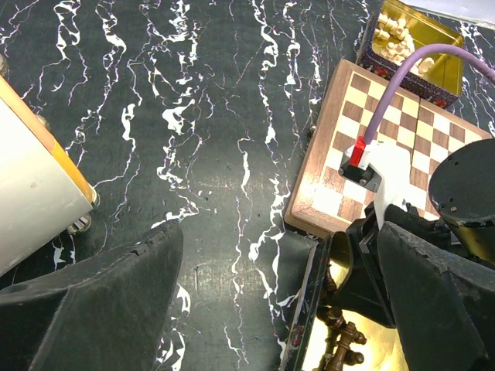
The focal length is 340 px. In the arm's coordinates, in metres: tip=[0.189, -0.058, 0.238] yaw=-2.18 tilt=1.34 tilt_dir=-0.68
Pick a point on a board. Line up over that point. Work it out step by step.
Board: pixel (328, 202)
Going straight down, the gripper lands at: (213, 298)
Offset right in the image ~ 0.123 m
Offset up in the image ~ 0.112 m
Image right, in the arm's axes = (cos(yaw), sin(yaw)) = (cos(-2.18), sin(-2.18)) = (-0.572, -0.820)
Image up, in the arm's axes = (-sin(yaw), cos(yaw)) = (0.820, -0.572)
Move = offset right * image right + offset up * image up = 0.123 * (-0.572, -0.820) + 0.112 * (0.820, -0.572) = (0.021, -0.165) m
Goal = tip + move = (0.189, -0.058) + (0.021, -0.165) = (0.210, -0.223) m
Distance to move = sqrt(0.021**2 + (-0.165)**2) = 0.166 m
Lined up before moving (within 0.02 m)? 0.166 >= 0.02, so no
